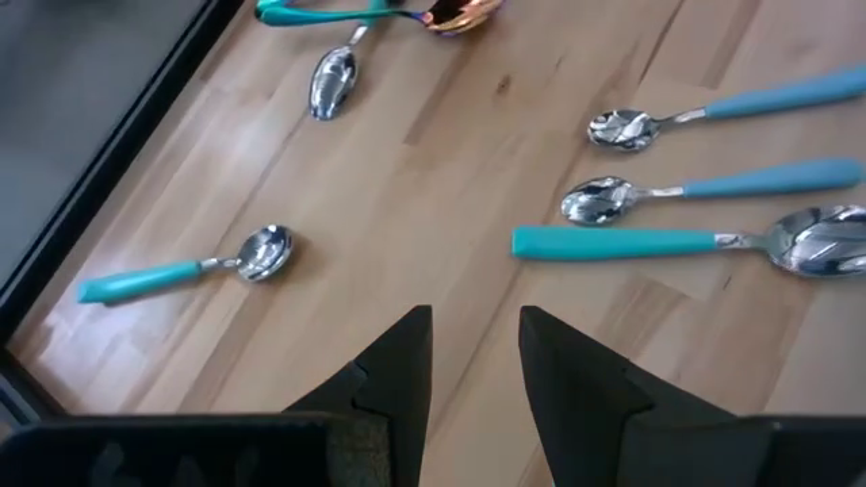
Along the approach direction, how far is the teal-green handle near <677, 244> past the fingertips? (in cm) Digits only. 13.3
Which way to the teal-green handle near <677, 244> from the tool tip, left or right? right
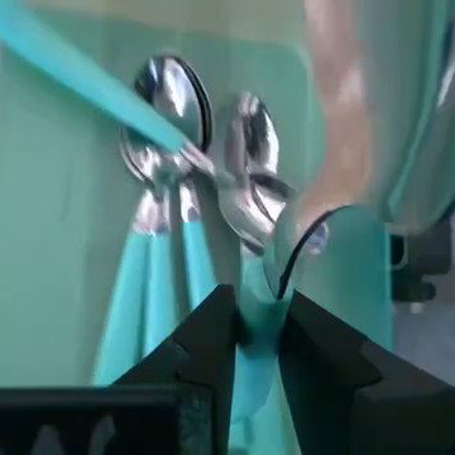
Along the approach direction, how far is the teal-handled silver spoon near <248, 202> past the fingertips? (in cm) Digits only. 9.1
